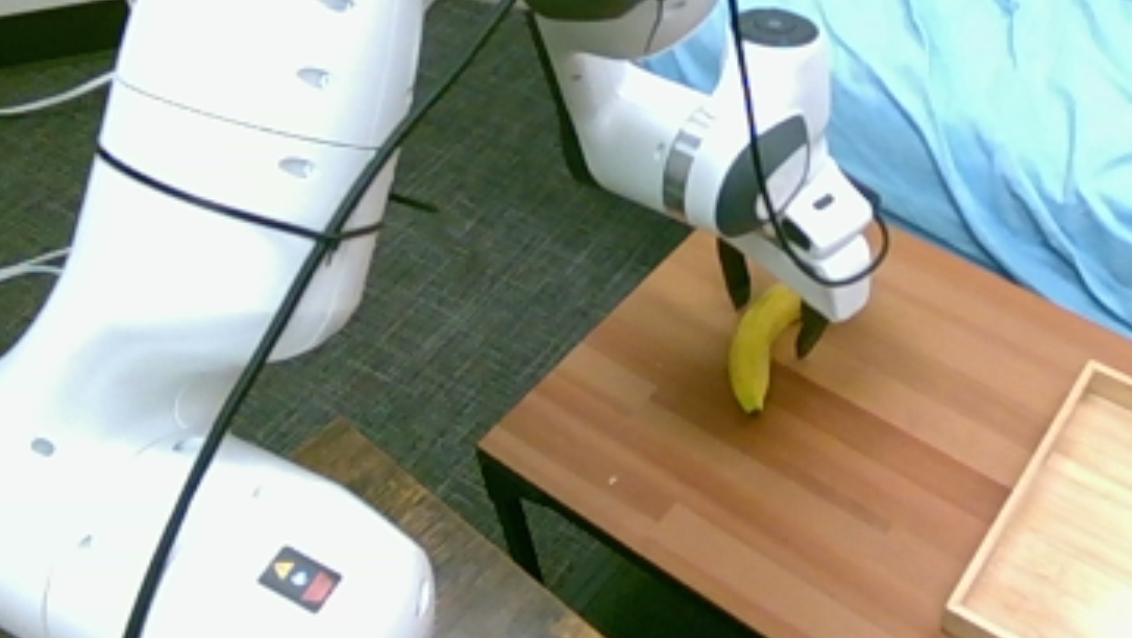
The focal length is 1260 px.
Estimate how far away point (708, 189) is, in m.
0.914
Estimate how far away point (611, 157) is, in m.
0.936
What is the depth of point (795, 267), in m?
1.084
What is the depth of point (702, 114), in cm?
93.1
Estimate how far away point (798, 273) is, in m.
1.085
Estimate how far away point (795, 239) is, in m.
1.031
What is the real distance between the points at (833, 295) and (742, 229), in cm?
15.8
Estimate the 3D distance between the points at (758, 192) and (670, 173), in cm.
6.8
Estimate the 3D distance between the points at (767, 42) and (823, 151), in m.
0.128
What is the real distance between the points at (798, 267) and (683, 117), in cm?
20.9
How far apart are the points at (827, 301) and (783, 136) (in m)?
0.201
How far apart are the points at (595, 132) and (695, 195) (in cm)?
8.7
